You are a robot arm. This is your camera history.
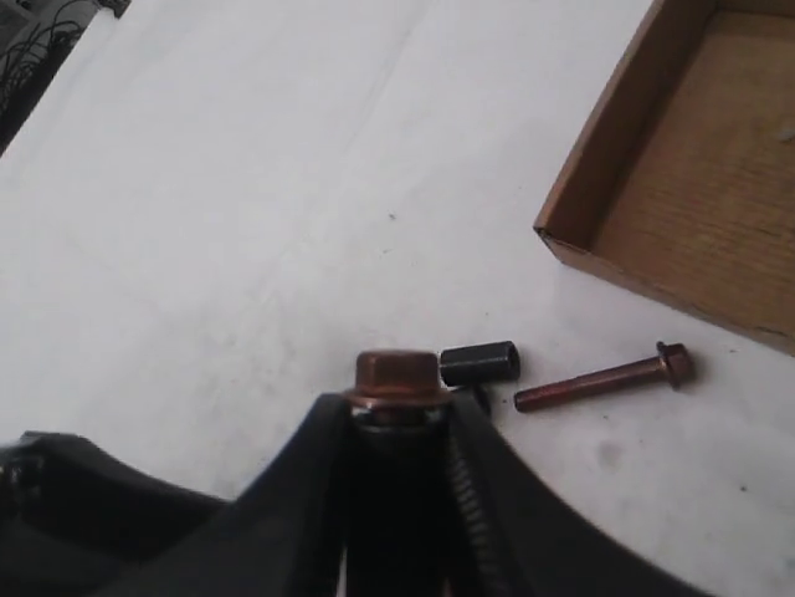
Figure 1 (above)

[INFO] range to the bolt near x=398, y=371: 106 mm
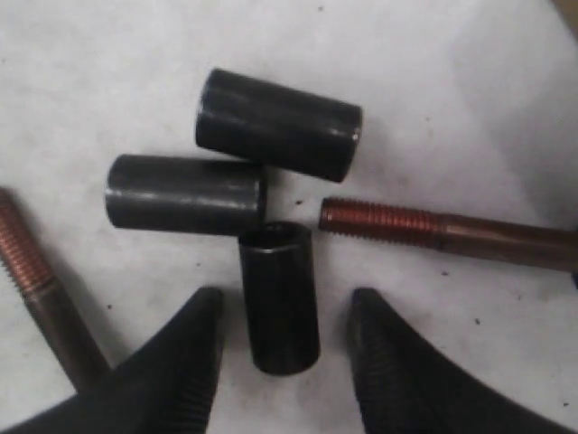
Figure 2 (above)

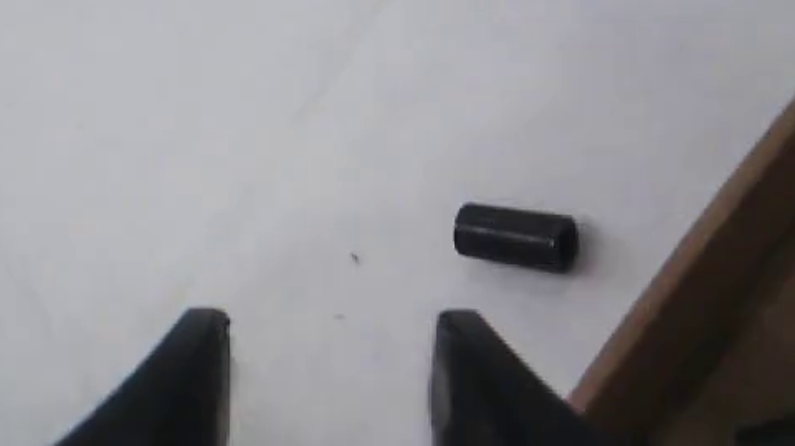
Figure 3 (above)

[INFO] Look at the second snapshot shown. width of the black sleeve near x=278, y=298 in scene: 17 mm
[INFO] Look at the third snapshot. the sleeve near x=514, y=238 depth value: 242 mm
